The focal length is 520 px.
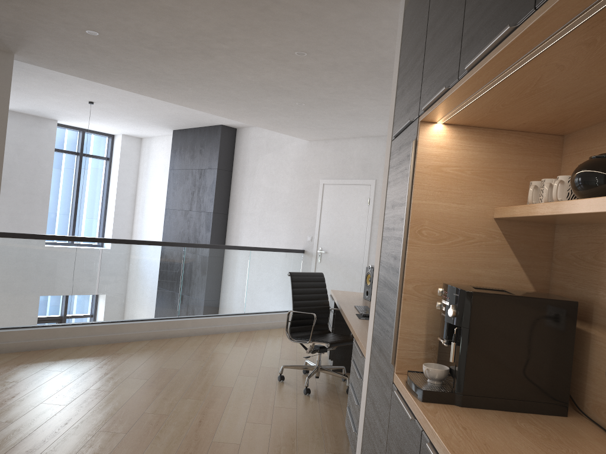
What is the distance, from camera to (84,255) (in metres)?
5.36

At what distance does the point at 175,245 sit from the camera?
240 inches

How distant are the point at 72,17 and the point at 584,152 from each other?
334 cm

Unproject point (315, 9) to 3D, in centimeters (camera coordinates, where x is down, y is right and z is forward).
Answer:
(-129, 8, 312)

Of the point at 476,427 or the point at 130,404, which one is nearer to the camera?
the point at 476,427

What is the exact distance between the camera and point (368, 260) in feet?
22.4

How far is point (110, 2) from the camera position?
3.31 meters

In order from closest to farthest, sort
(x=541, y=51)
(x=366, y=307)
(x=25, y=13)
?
1. (x=541, y=51)
2. (x=25, y=13)
3. (x=366, y=307)

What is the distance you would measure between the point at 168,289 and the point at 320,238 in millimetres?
2325

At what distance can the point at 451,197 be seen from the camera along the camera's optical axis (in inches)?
83.6

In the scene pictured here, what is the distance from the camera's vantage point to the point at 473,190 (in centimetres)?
212

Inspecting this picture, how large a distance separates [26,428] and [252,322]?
12.5 feet

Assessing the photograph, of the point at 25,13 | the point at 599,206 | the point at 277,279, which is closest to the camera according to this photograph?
the point at 599,206

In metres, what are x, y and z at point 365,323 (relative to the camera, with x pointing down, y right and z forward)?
(0.71, 0.46, 3.85)

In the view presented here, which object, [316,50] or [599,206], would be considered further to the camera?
[316,50]

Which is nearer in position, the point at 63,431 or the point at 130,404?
the point at 63,431

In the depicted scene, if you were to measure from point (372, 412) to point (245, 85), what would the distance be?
11.3ft

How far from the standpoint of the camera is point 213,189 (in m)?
8.76

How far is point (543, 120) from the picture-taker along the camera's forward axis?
1924 millimetres

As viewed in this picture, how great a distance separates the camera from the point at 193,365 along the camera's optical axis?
499cm

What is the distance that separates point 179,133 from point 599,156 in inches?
346

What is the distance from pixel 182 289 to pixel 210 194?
2.88 meters

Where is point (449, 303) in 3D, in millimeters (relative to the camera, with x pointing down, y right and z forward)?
(271, 517, 1854)
